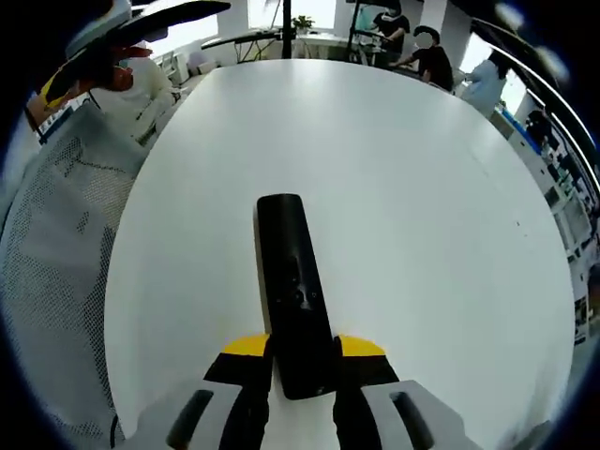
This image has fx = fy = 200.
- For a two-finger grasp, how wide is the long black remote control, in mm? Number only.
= 35
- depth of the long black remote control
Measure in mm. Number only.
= 105
